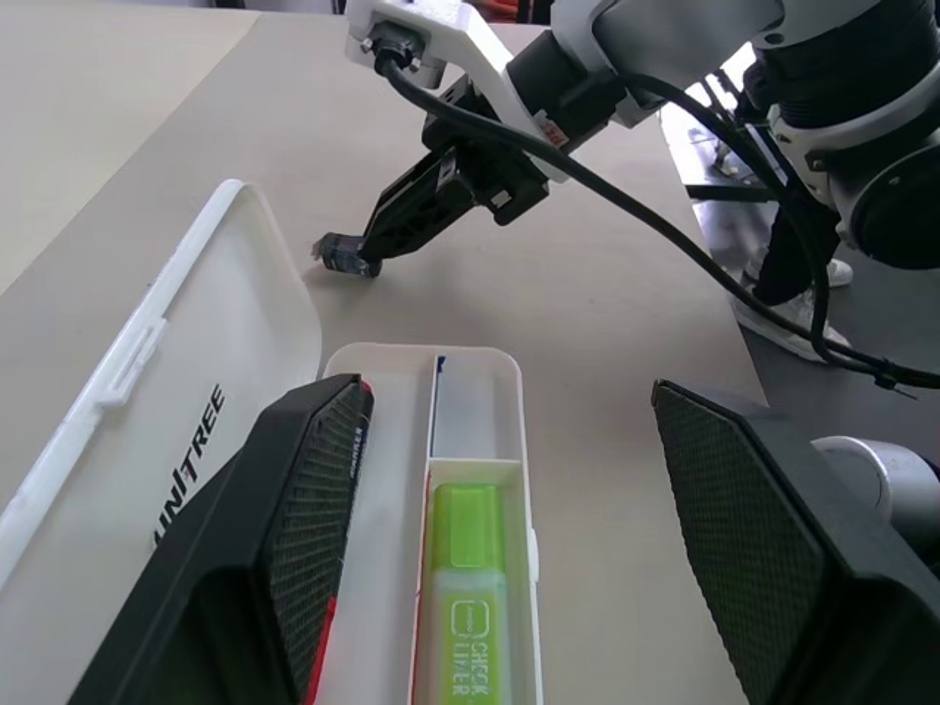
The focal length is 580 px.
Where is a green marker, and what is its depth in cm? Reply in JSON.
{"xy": [467, 550], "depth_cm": 20.0}
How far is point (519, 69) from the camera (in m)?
0.252
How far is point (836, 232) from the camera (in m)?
0.291
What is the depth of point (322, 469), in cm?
7.7
